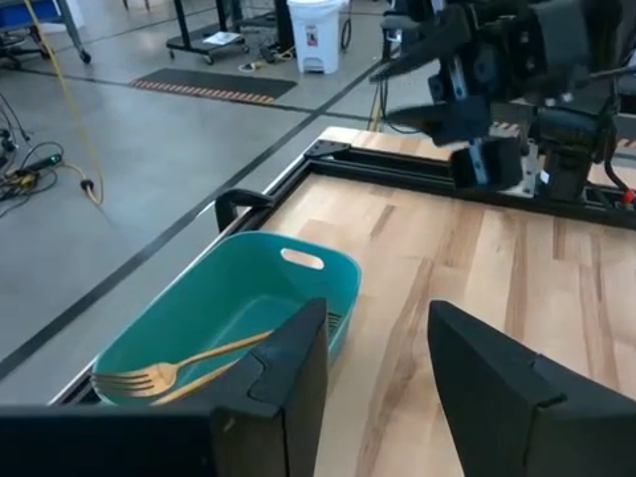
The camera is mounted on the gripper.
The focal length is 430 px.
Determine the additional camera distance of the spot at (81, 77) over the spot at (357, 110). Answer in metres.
0.98 m
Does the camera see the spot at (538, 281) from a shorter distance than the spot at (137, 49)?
Yes
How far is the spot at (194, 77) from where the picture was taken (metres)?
4.31 m
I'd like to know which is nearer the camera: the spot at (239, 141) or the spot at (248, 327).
The spot at (248, 327)
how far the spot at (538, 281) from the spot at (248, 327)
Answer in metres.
0.32 m
